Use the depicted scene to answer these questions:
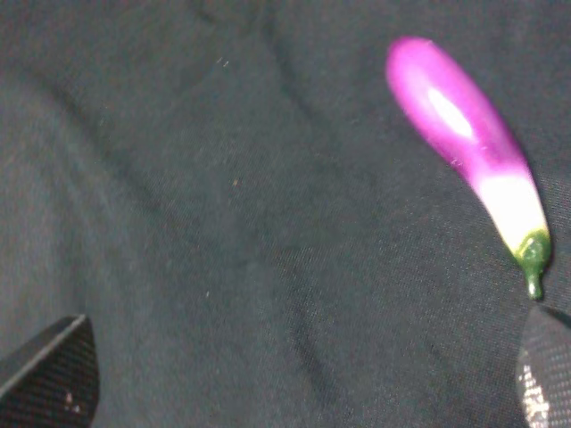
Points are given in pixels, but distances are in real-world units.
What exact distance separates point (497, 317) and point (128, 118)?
32.1 centimetres

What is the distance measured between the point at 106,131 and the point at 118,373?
0.193 meters

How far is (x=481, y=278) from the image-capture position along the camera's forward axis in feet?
1.230

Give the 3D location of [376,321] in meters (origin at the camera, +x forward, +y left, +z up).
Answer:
(0.379, -0.063, -0.077)

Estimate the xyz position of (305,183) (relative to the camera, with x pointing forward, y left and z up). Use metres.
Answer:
(0.412, -0.016, 0.021)

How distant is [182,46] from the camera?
458mm

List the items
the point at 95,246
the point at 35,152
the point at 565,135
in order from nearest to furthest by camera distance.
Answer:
1. the point at 565,135
2. the point at 95,246
3. the point at 35,152

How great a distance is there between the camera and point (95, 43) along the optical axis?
0.473 m

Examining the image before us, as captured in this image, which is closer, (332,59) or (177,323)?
(177,323)

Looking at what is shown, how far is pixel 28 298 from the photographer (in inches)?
16.69

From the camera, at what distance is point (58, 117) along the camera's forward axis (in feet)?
1.506

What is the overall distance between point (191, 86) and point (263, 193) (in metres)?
0.113

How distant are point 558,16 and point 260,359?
33.6 centimetres

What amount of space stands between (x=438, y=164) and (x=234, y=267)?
16.8 centimetres

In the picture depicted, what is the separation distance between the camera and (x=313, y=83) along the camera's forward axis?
431 millimetres

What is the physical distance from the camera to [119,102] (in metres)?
0.455

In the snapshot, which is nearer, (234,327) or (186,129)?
(234,327)

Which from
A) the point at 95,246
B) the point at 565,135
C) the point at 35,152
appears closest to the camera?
the point at 565,135

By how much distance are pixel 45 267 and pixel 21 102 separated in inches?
5.82

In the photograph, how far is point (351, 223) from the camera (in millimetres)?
399

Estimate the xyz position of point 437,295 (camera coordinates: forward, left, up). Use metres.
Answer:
(0.377, -0.105, -0.058)

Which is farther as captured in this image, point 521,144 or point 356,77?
point 356,77

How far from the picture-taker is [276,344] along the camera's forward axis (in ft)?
1.264
